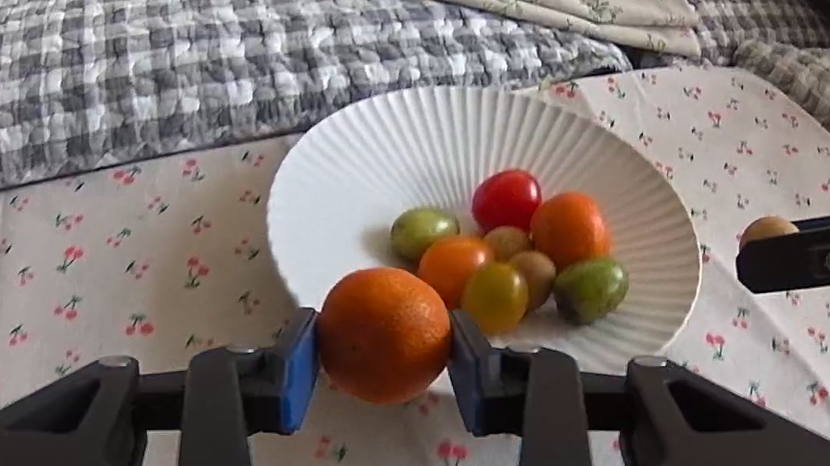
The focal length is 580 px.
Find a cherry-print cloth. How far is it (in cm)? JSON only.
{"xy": [2, 284], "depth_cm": 26.4}
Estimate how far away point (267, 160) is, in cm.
35.0
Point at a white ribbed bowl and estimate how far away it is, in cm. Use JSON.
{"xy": [360, 144], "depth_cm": 31.9}
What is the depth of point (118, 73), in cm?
34.0
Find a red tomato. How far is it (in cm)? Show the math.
Position in the image: (507, 199)
Endpoints: (506, 169), (506, 226)
Apparent size = 226 − 169 = 57 px
Actual size ≈ 2.9 cm
Depth = focal length × actual size ÷ apparent size = 580 × 2.9 ÷ 57 = 29.5 cm
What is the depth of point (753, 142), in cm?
38.3
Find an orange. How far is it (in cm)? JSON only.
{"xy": [384, 337], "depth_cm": 13.0}
